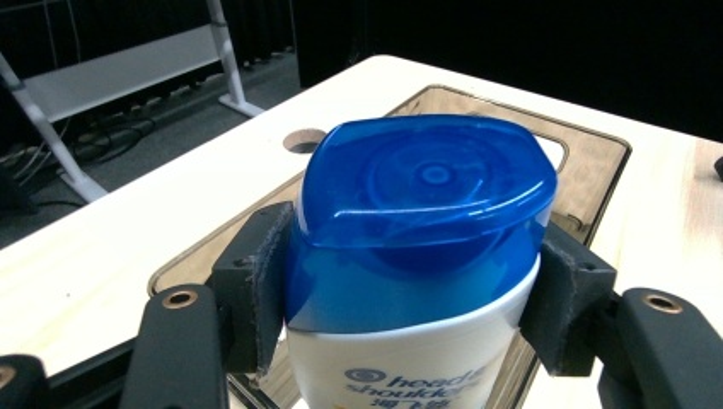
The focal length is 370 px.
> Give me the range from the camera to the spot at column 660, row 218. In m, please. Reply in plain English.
I'd estimate 0.30 m.
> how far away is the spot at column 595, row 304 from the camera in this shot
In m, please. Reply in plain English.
Around 0.07 m.
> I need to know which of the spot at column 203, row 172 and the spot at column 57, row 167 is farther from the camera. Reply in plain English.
It's the spot at column 57, row 167.
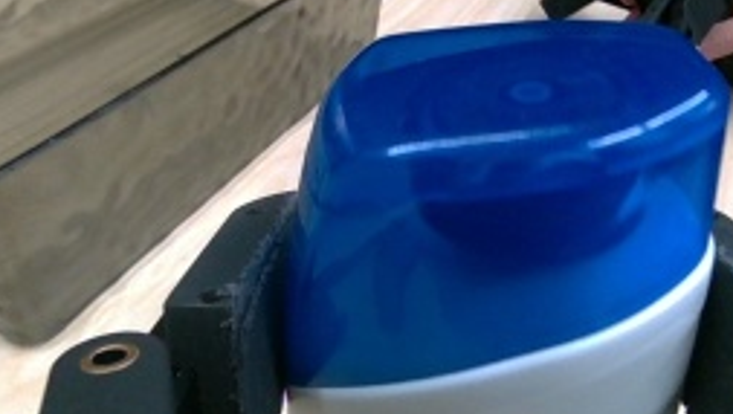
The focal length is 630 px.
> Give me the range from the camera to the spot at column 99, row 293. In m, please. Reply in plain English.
I'd estimate 0.24 m.
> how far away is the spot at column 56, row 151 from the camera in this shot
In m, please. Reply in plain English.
Around 0.19 m.
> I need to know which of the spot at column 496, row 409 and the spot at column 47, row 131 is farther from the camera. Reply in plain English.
It's the spot at column 47, row 131.
